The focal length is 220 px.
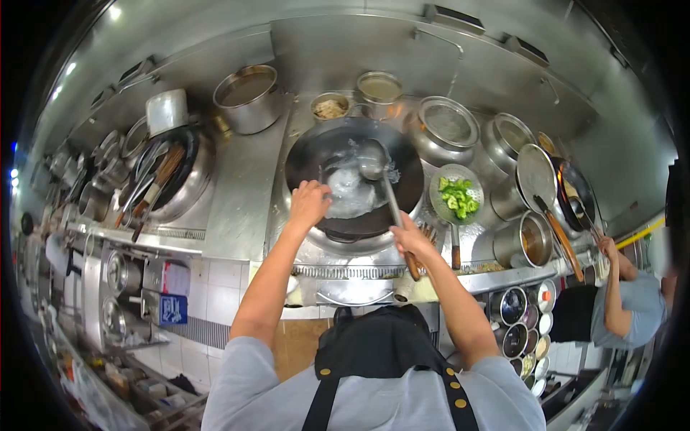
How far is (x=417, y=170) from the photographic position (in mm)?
688

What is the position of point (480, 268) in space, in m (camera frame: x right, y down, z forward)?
(0.564, 0.225, 0.796)

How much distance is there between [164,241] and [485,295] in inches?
59.38

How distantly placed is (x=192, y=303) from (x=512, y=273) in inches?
87.52

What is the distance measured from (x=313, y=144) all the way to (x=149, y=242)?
3.284ft

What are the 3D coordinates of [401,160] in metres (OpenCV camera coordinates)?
(0.191, -0.201, 0.764)

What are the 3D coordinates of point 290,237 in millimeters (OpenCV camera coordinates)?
(-119, 44, 445)

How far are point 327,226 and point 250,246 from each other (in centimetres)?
33.9

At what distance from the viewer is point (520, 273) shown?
73.5 centimetres

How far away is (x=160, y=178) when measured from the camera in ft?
2.30

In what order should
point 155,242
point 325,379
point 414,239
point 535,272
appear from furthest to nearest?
point 155,242 > point 535,272 > point 414,239 > point 325,379

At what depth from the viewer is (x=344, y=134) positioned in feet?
2.48

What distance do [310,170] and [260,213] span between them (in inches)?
10.06

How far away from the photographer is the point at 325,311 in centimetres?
148.3

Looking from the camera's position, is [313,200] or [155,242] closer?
[313,200]

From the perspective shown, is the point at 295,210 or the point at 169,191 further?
the point at 169,191

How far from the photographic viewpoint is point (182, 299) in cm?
135.9

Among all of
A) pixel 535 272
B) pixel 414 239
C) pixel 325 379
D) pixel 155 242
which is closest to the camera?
pixel 325 379

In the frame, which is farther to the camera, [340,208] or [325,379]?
[340,208]

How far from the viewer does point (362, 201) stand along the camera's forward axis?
744mm

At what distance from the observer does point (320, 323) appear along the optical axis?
1.41m

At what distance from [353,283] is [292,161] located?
46.9cm

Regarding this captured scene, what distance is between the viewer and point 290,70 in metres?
1.02
